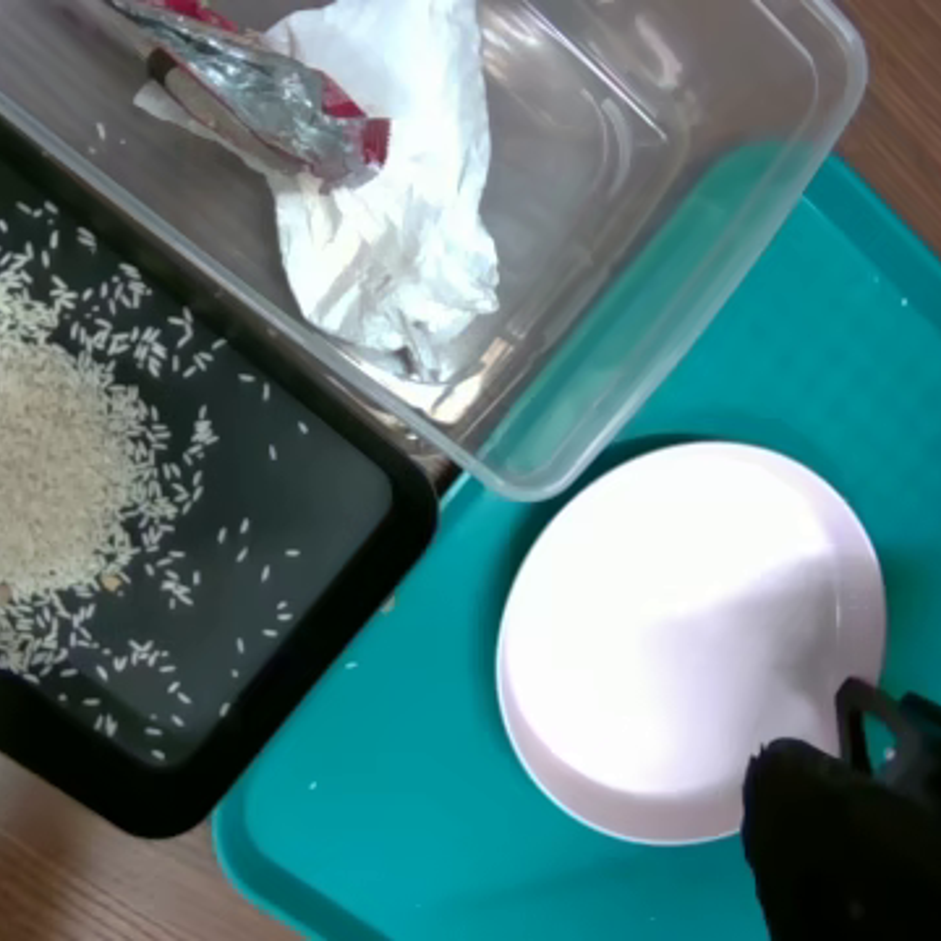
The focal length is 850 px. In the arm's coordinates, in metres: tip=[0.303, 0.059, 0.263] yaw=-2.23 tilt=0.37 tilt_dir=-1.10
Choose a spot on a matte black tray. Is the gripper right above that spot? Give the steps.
Matte black tray: at (304, 497)
Going straight down, the gripper lands at: (240, 473)
Offset right in the image ≈ 0.027 m
Offset up in the image ≈ -0.011 m
Image right, in the arm's axes = (cos(yaw), sin(yaw)) = (cos(-2.23), sin(-2.23)) = (-0.612, -0.790)
Image up, in the arm's axes = (-sin(yaw), cos(yaw)) = (0.790, -0.612)
Move = offset right × image right + offset up × image up = 0.027 × (-0.612, -0.790) + (-0.011) × (0.790, -0.612) = (-0.025, -0.015) m
Goal = tip + move = (0.303, 0.059) + (-0.025, -0.015) = (0.278, 0.044) m
Distance to move = √((-0.025)² + (-0.015)²) = 0.029 m
Lined up (within 0.02 m)? 0.029 ≥ 0.02, so no
